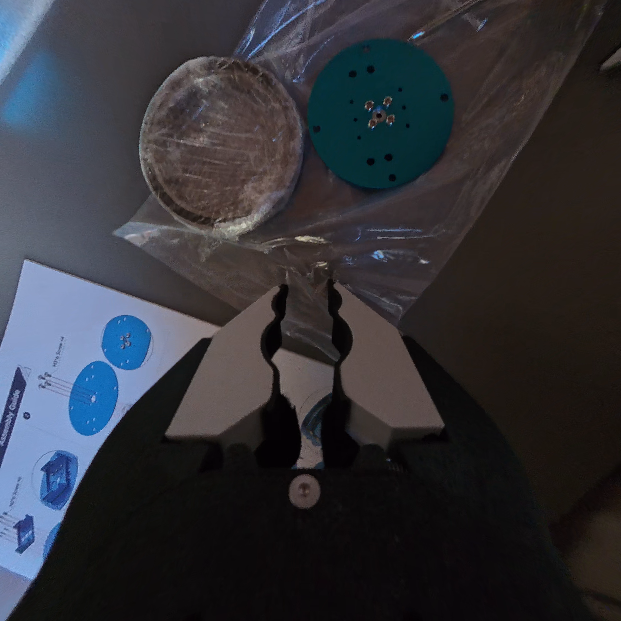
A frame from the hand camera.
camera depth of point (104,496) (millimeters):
52
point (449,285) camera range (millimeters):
149
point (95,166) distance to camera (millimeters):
167
